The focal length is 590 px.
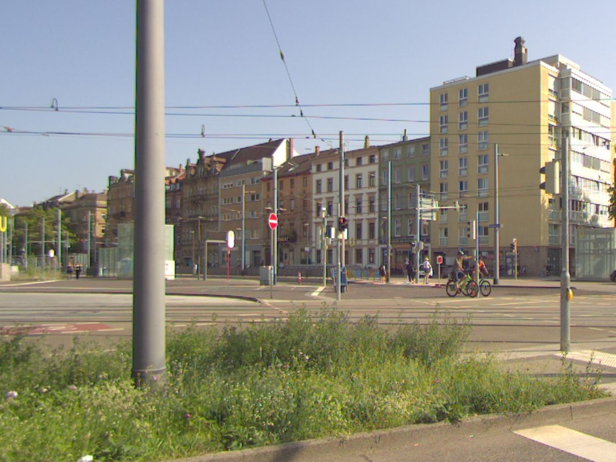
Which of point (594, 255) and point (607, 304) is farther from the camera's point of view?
point (594, 255)

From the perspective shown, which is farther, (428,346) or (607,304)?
(607,304)

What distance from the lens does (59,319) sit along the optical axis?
47.6 feet

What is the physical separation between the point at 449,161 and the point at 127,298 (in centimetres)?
6880

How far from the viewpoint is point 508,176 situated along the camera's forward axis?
64.8 m

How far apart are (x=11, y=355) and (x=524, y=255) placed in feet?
205

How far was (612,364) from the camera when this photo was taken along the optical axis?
7490 mm

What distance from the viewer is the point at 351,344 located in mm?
6772

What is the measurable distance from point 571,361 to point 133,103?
625 cm

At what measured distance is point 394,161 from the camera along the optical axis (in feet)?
258

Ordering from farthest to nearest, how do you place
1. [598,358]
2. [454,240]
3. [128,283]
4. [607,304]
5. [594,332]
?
[454,240], [607,304], [594,332], [598,358], [128,283]

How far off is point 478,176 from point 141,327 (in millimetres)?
66814

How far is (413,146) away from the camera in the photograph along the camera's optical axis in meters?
76.1

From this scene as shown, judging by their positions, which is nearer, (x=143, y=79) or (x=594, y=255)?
(x=143, y=79)

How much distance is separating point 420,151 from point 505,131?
12.7 m

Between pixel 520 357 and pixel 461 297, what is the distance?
1280 cm

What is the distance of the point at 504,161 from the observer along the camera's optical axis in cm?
6516

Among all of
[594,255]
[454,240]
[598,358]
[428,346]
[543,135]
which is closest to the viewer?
[428,346]

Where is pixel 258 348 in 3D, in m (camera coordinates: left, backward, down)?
(0.59, -7.48, 1.40)

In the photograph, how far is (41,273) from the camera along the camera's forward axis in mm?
51737

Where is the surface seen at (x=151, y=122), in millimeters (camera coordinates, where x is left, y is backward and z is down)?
(1422, -5855, -968)

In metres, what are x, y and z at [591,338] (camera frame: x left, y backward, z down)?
(-5.16, -10.10, 1.89)

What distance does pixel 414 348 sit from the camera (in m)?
6.80
